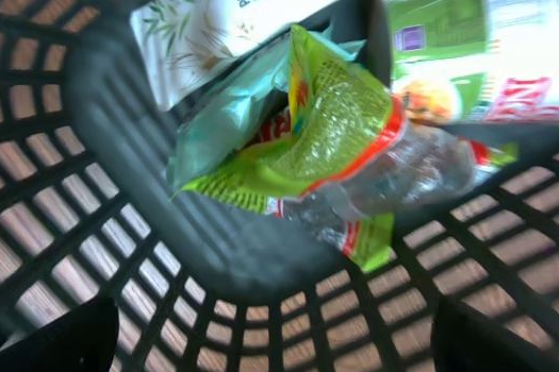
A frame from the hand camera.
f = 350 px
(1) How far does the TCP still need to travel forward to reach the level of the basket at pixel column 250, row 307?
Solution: 5.2 in
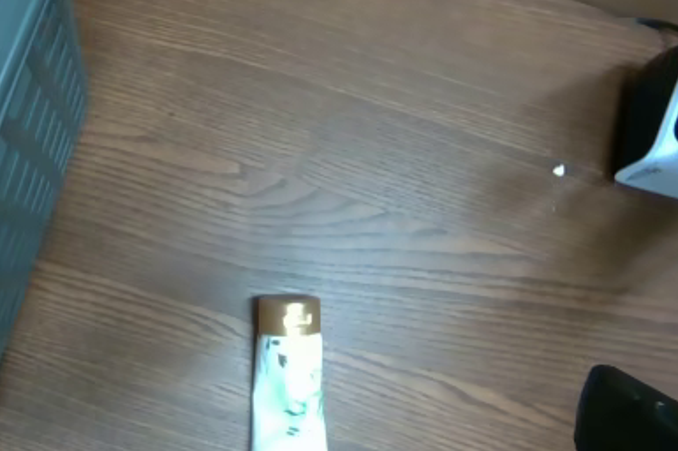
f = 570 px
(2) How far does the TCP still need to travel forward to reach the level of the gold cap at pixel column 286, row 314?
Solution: 10.9 in
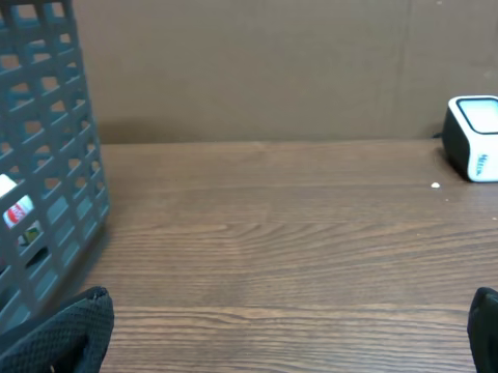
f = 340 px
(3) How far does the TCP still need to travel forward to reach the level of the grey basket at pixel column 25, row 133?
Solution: 6.2 in
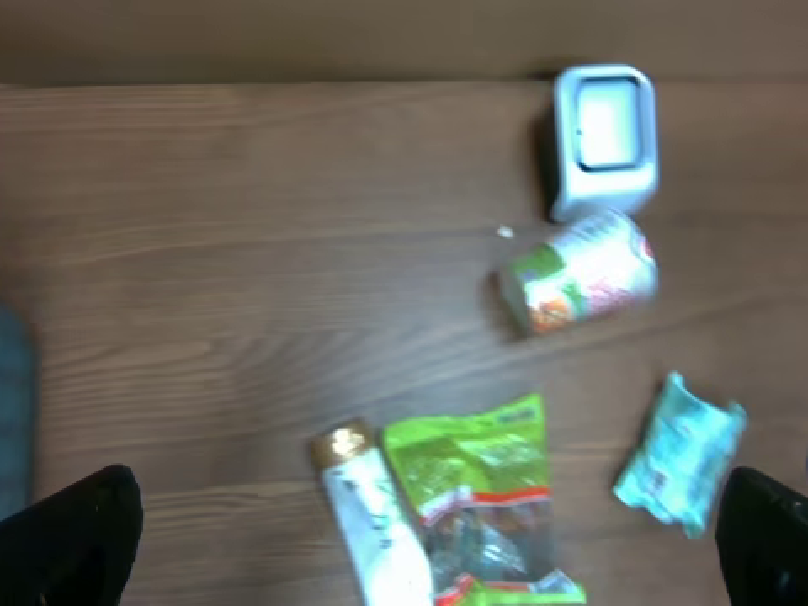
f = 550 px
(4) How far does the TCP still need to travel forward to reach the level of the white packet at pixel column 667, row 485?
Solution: 11.1 in
